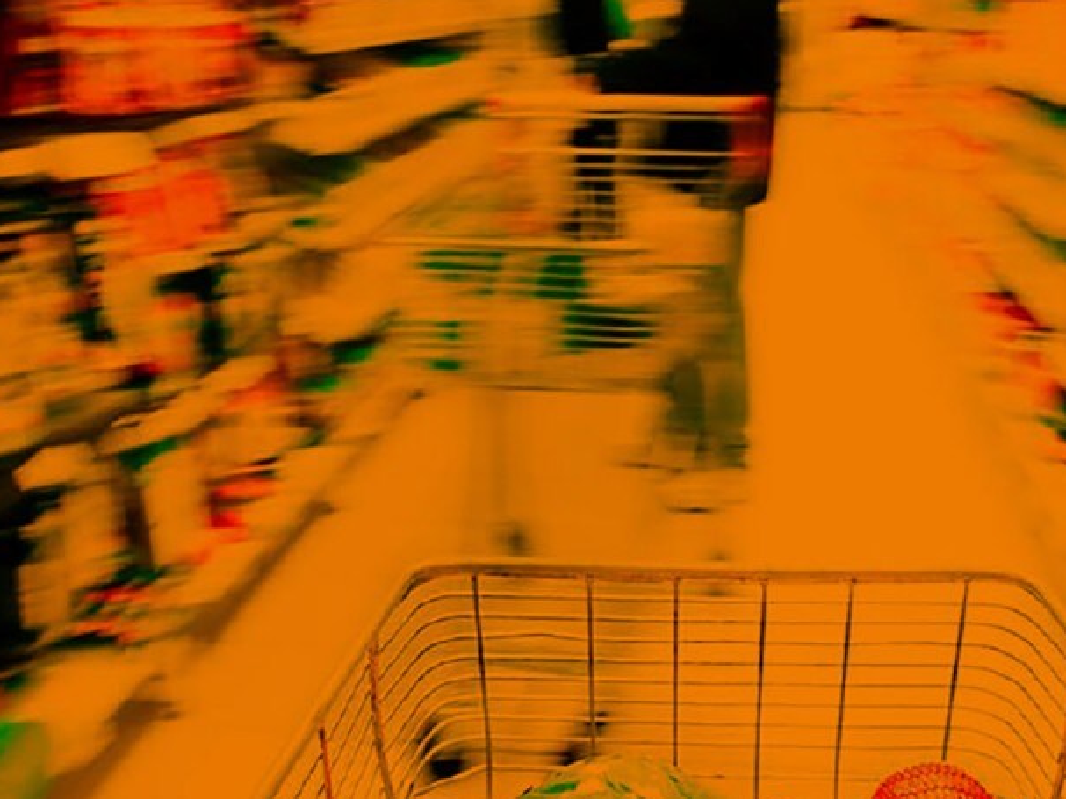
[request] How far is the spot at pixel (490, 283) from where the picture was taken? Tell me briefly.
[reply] Its depth is about 7.4 feet.
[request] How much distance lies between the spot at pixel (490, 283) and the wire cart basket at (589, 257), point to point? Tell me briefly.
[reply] approx 0.6 feet
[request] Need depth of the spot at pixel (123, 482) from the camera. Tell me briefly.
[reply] That's 6.6 feet.
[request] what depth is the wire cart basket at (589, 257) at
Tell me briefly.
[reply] The depth is 7.3 feet.
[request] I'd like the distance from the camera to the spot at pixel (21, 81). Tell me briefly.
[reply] Its depth is about 6.0 feet.
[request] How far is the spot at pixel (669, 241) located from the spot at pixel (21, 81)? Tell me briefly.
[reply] approx 3.2 feet
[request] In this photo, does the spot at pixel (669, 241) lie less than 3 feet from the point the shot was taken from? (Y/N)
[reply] N
